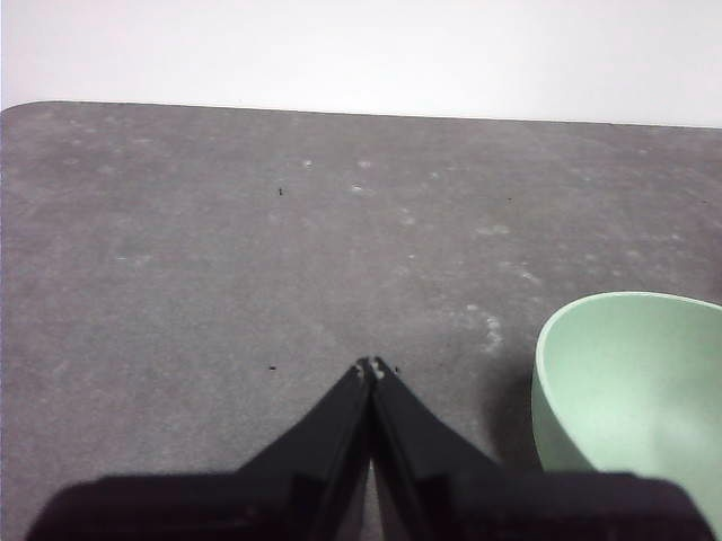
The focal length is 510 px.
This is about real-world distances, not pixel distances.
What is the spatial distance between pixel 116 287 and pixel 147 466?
0.506 ft

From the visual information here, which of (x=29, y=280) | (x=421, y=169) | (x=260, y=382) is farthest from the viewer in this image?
(x=421, y=169)

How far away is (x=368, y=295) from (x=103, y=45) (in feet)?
1.84

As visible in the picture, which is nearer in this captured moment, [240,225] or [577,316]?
[577,316]

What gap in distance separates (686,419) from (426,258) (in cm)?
21.3

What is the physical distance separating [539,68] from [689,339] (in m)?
0.62

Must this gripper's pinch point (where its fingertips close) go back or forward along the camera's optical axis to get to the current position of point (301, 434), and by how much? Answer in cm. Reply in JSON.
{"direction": "back", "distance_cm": 4.3}

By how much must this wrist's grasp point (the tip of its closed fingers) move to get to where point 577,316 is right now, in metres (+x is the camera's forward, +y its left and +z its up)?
(0.115, -0.100, 0.005)

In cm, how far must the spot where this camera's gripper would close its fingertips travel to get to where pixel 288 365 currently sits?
18.0

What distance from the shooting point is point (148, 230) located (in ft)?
1.39

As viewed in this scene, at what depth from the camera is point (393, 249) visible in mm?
430

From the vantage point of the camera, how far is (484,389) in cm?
30.1

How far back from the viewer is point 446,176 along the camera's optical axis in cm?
58.0

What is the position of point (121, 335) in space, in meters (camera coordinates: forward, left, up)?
(0.313, 0.151, -0.039)

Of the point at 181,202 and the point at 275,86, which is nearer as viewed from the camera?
the point at 181,202

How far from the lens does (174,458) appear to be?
245 millimetres

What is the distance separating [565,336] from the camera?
244 mm

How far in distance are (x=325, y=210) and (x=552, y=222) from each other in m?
0.22

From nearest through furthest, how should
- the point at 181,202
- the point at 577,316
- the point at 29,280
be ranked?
the point at 577,316, the point at 29,280, the point at 181,202

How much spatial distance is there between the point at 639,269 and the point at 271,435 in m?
0.34

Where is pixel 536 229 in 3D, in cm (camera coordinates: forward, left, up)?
(48.5, -15.8, 4.0)

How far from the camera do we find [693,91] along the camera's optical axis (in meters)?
0.82

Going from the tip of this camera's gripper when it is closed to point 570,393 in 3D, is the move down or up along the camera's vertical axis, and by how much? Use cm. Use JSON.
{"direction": "down", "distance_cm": 3.3}

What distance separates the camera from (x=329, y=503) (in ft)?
0.25

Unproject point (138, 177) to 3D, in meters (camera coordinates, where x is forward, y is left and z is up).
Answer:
(0.509, 0.229, 0.093)

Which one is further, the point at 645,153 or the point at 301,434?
the point at 645,153

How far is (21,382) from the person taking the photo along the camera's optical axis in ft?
0.91
